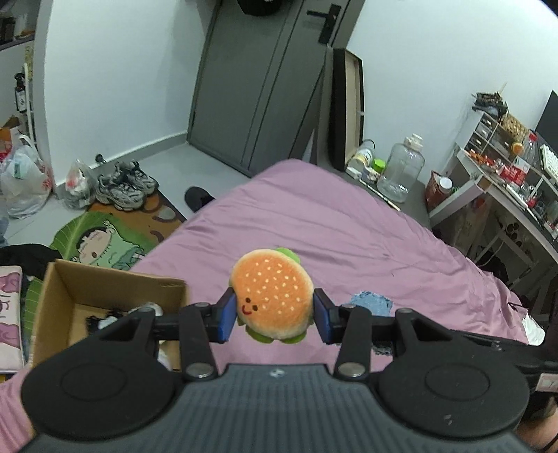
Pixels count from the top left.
The z-distance from the camera to the cardboard box at column 78, row 291 is twenty-three centimetres.
The breadth of the plush hamburger at column 274, row 290 is about four centimetres.
The estimated distance from the plush hamburger at column 274, row 290 to the cardboard box at column 78, row 291 is twenty-five centimetres.
